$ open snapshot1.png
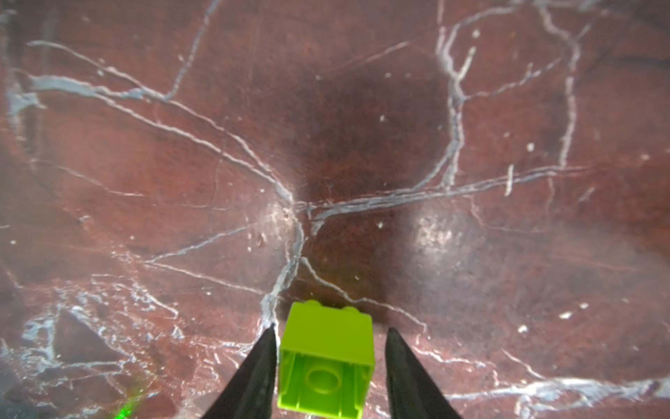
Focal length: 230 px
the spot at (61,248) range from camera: 10.5 cm
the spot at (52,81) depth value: 7.7 cm
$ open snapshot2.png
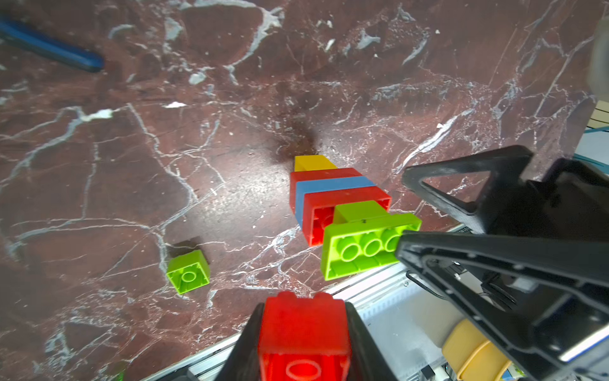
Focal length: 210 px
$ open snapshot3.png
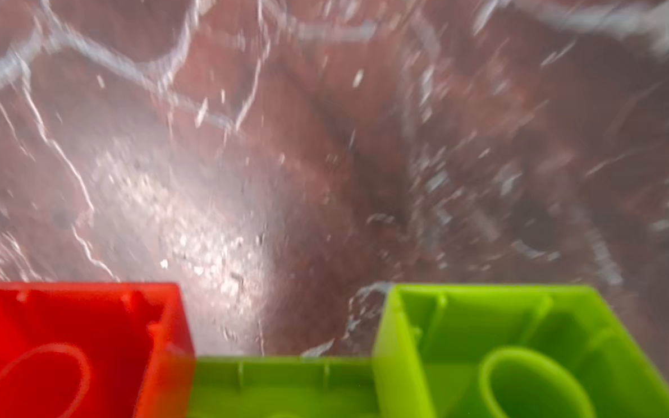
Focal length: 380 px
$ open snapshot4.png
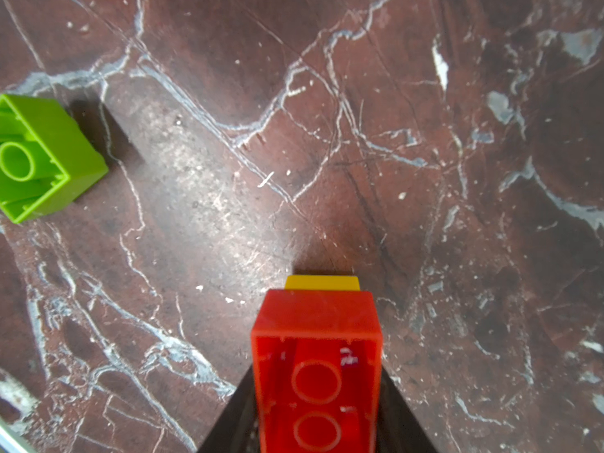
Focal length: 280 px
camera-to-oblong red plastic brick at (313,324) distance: 7.0 cm
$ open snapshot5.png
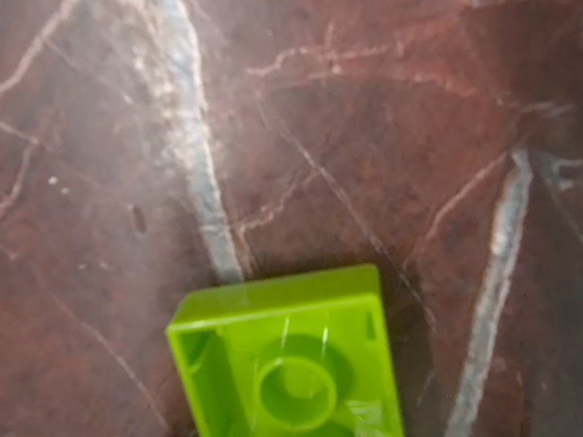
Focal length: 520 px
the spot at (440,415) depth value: 9.7 cm
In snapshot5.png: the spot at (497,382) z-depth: 9.3 cm
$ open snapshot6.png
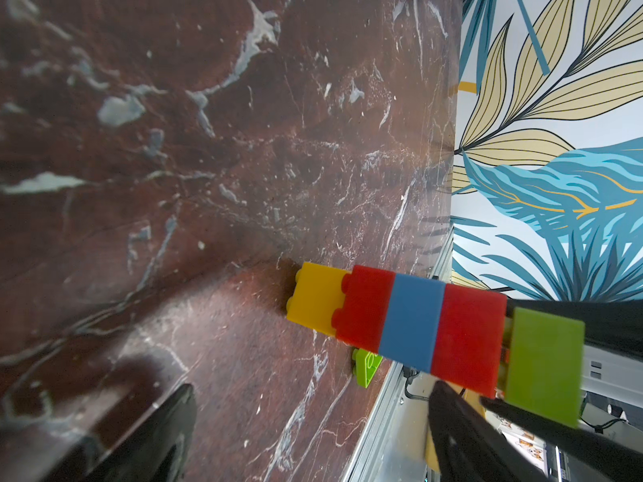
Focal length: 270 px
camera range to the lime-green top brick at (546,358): 9.4 cm
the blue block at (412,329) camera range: 10.2 cm
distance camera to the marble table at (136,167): 8.3 cm
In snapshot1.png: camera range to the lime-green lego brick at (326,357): 7.8 cm
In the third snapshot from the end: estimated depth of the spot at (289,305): 7.7 cm
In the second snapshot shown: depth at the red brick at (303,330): 7.6 cm
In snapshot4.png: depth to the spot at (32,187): 11.4 cm
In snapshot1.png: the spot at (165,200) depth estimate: 8.9 cm
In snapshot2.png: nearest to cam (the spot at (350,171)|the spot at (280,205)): the spot at (350,171)
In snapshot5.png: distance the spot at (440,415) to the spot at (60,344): 7.1 cm
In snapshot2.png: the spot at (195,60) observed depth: 16.8 cm
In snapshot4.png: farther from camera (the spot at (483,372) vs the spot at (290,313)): the spot at (483,372)
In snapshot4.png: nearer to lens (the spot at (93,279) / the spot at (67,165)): the spot at (67,165)
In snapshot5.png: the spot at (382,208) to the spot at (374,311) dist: 1.7 cm
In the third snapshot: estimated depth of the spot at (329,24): 13.5 cm
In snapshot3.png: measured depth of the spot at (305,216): 14.8 cm
